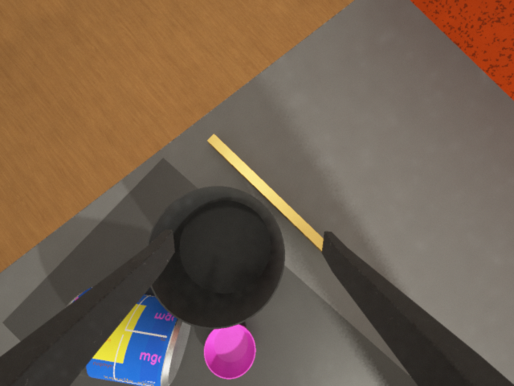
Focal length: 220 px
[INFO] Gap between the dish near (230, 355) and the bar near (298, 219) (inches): 4.9
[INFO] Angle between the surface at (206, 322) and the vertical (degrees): 2
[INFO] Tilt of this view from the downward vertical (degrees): 8
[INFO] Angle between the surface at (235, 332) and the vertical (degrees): 89
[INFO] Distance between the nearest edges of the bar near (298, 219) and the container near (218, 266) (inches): 0.8
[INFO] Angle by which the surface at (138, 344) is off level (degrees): 18
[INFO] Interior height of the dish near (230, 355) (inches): 0.6
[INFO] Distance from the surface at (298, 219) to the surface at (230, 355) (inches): 7.0
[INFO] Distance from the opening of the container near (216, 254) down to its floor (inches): 3.1
